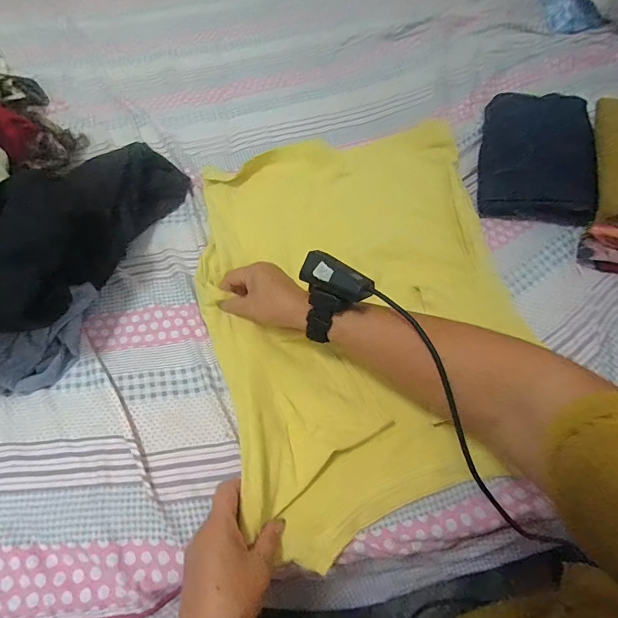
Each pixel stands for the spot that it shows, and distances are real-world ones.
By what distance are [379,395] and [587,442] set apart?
0.20 metres

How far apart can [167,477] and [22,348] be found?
22.8cm

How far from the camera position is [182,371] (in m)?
0.44

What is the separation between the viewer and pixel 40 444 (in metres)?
0.40

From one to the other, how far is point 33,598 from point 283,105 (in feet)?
2.60

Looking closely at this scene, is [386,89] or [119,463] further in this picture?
[386,89]

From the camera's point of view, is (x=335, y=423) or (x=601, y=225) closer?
(x=335, y=423)

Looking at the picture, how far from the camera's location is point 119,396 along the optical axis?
1.386ft

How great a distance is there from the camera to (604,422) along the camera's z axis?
234 millimetres

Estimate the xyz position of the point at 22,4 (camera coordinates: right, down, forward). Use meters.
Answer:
(-0.789, -0.838, 1.041)

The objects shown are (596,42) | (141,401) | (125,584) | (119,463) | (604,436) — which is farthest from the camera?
(596,42)

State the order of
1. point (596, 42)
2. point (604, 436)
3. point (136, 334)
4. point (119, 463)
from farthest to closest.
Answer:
point (596, 42), point (136, 334), point (119, 463), point (604, 436)

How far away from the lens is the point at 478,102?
2.227ft

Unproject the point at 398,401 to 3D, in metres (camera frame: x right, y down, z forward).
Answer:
(0.094, 0.097, 0.398)

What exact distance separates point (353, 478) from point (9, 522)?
13.21 inches

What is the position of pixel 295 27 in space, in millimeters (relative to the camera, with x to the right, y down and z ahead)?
(-32, -666, 895)

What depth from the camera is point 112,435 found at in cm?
40.0

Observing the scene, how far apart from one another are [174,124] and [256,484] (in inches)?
24.87

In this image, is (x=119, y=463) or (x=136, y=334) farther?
(x=136, y=334)

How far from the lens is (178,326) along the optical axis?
18.74 inches

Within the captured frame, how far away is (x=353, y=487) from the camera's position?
376mm

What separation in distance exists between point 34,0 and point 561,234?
1437 millimetres

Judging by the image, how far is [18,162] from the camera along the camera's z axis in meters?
0.55
